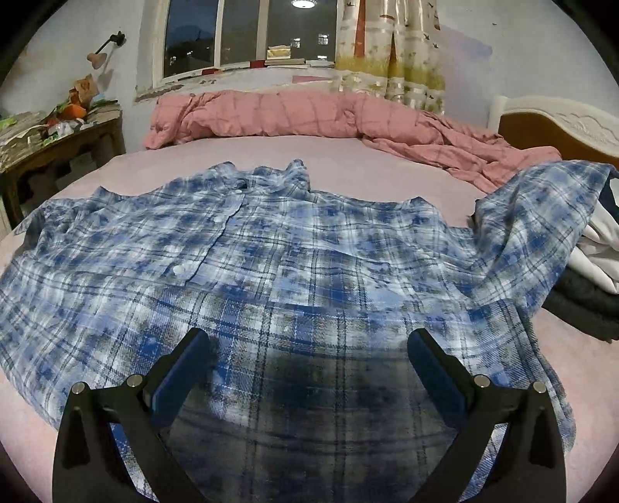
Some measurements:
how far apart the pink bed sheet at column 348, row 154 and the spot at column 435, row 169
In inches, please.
around 10.4 in
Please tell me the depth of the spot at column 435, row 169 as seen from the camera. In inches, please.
around 23.3 in
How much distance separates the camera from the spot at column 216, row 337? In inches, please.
around 4.8 in
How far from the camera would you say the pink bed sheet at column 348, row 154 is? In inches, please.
around 24.6 in
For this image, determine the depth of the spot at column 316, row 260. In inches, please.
around 9.1 in
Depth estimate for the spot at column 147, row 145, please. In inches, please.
around 30.6 in
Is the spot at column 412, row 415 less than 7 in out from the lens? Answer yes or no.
yes
